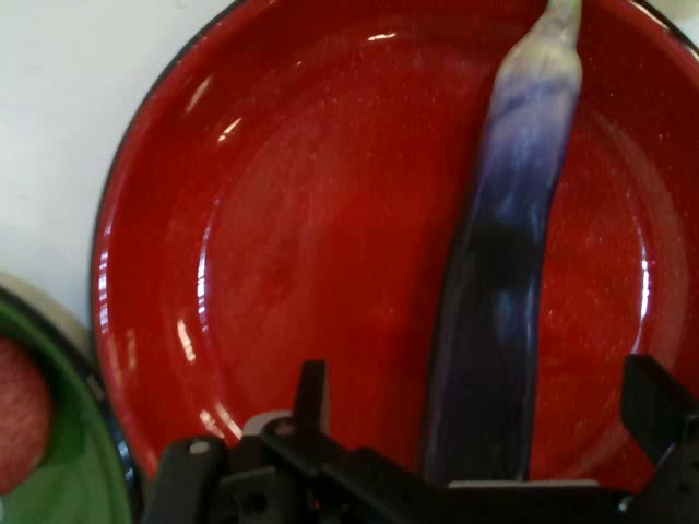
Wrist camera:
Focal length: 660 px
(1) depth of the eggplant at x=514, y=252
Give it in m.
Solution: Maybe 0.235 metres.
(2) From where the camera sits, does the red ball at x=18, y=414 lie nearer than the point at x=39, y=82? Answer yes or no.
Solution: Yes
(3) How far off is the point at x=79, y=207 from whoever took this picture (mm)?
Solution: Roughly 291 millimetres from the viewpoint.
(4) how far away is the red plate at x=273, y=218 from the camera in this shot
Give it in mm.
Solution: It's about 277 millimetres away.
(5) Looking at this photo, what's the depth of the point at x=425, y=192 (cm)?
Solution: About 27.0 centimetres from the camera.
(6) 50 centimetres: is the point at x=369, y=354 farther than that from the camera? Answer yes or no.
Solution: No
